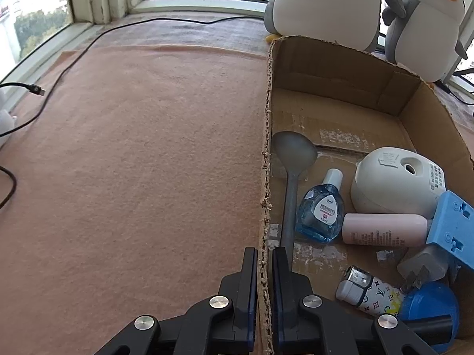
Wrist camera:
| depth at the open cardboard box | 21.1 cm |
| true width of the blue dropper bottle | 2.8 cm |
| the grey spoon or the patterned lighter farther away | The grey spoon |
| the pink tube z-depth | 13.3 cm |
